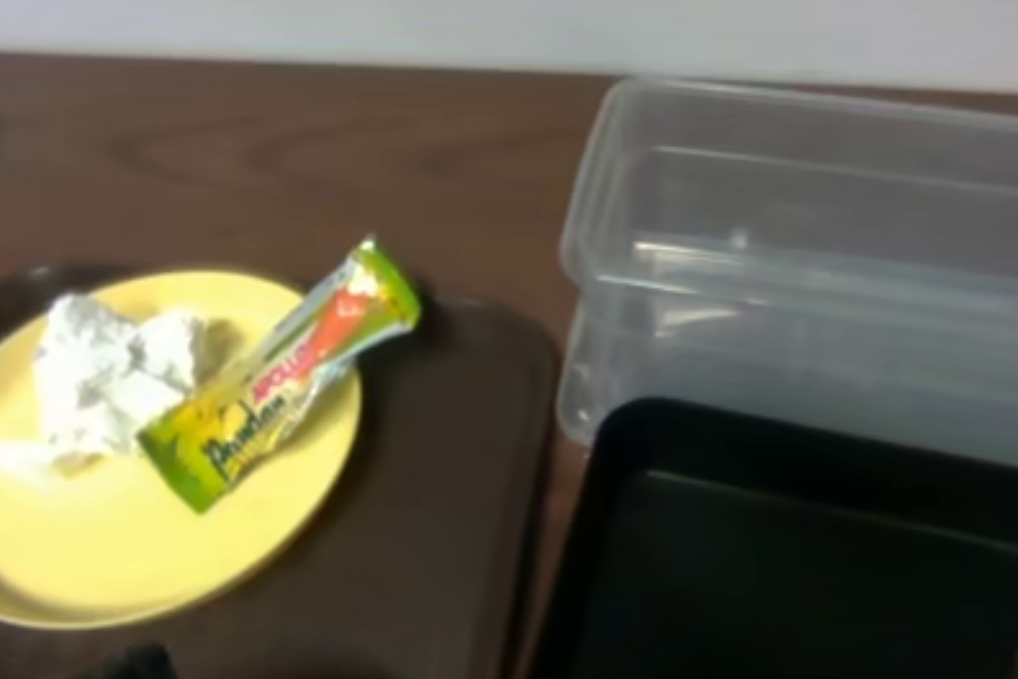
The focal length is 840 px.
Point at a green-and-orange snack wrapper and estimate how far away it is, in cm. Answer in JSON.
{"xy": [232, 423], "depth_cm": 35.9}
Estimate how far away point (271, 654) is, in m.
0.32
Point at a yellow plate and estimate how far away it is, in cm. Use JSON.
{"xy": [83, 551], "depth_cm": 33.9}
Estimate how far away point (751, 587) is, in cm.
33.2
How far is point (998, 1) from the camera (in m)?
0.51
